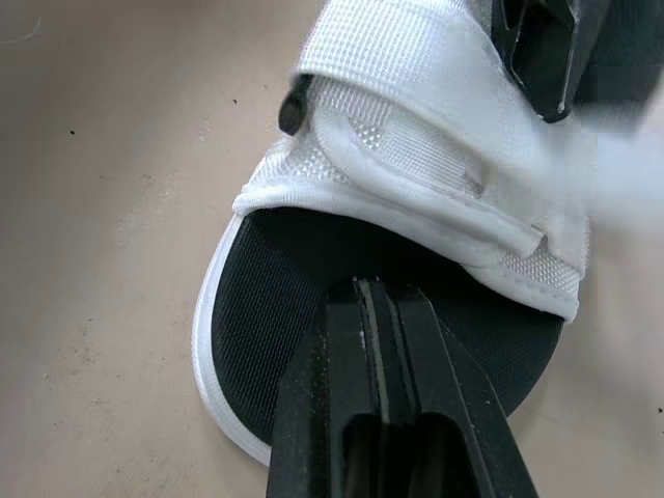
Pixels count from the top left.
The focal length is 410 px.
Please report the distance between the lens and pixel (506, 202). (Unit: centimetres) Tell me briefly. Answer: Pixel (506, 202) appears at a camera distance of 9.4 centimetres.
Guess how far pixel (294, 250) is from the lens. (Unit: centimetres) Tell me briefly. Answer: The camera is separated from pixel (294, 250) by 9.7 centimetres.
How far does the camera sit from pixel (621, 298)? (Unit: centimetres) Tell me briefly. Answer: The z-distance from the camera to pixel (621, 298) is 16.8 centimetres.
